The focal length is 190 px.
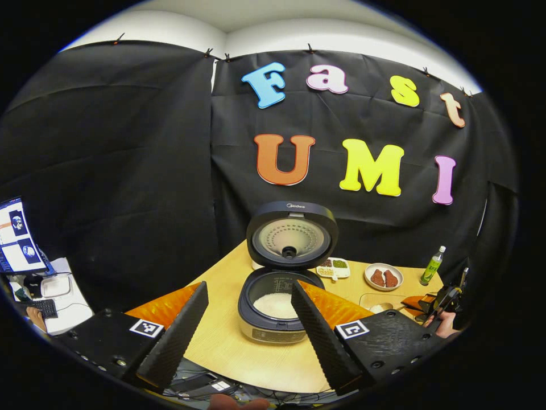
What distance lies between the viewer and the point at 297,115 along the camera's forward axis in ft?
2.726

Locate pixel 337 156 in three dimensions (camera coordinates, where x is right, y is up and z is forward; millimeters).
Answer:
(320, 265, 823)

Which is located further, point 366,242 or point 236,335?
point 366,242

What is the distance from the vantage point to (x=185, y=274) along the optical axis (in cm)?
91.0

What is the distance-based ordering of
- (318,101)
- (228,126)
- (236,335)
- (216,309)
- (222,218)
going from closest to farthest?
(236,335)
(216,309)
(318,101)
(228,126)
(222,218)

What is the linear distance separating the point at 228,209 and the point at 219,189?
13.9 cm

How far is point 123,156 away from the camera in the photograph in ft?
1.780

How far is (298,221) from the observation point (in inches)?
15.28

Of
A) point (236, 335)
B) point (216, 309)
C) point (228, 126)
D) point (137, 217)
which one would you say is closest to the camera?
point (236, 335)

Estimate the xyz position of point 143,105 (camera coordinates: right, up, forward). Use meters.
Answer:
(-0.572, 0.525, 0.541)

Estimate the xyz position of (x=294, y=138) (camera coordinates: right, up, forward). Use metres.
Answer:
(0.116, 0.380, 0.861)

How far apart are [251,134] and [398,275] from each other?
1.074 meters

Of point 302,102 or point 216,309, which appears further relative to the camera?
point 302,102

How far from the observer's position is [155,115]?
619mm

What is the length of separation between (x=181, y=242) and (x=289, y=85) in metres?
1.149

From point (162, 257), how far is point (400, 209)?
126.8cm

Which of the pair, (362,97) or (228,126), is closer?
(362,97)

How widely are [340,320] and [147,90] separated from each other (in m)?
1.023

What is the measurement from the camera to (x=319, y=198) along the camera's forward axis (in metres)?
0.889

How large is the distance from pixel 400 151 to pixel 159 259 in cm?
138.5

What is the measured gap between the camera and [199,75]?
2.437 ft

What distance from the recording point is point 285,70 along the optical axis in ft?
2.520

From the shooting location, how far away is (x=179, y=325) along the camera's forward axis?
6.9cm
